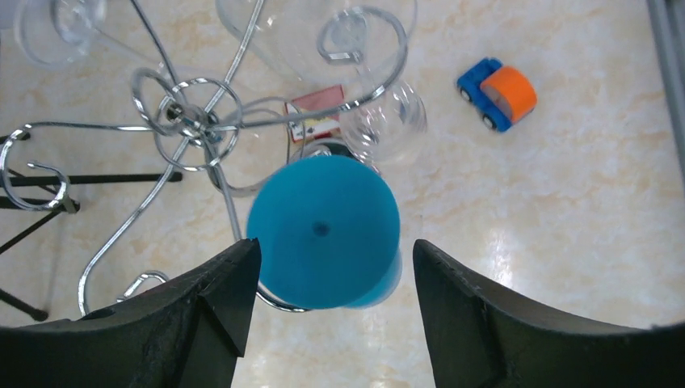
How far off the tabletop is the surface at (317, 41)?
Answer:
Measured up from the tabletop, the surface at (317, 41) is at 25 millimeters.
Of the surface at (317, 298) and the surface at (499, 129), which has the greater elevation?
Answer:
Of the surface at (317, 298) and the surface at (499, 129), the surface at (317, 298) is higher.
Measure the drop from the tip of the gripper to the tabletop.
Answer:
The fingertips are 352 millimeters off the tabletop.
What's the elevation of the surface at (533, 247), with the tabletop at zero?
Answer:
The surface at (533, 247) is 0 millimeters above the tabletop.
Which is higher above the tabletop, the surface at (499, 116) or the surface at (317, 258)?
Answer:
The one that's higher is the surface at (317, 258).
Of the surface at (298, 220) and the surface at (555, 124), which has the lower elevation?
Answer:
Of the surface at (298, 220) and the surface at (555, 124), the surface at (555, 124) is lower.
